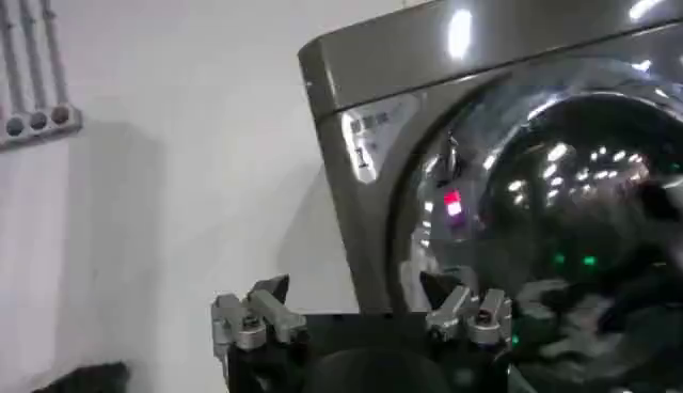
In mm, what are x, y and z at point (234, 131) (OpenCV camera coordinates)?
(-411, -262, 1335)

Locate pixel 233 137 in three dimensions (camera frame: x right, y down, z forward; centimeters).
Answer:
(-41.4, -24.1, 133.2)

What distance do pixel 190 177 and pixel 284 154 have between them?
1.203 ft

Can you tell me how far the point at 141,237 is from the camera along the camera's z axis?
1.298 m

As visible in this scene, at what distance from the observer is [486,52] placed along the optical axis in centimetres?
58.2

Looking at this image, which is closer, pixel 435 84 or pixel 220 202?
pixel 435 84

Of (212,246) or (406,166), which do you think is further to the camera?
(212,246)

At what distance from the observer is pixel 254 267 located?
4.081ft

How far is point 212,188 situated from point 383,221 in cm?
91.7

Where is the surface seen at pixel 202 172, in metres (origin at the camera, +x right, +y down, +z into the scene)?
(-0.526, -0.107, 1.319)

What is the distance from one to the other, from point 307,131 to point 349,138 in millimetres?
754

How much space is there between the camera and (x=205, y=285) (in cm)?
124.8

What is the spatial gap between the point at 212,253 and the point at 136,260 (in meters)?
0.294

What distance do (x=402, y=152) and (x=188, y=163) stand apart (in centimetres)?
101.6

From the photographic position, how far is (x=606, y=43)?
1.852ft

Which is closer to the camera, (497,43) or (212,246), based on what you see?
(497,43)

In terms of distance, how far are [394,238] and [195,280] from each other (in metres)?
0.941

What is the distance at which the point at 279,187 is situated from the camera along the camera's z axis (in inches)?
50.54

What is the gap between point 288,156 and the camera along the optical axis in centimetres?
130.0

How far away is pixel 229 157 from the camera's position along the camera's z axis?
4.327 ft

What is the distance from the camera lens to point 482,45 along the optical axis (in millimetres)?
583
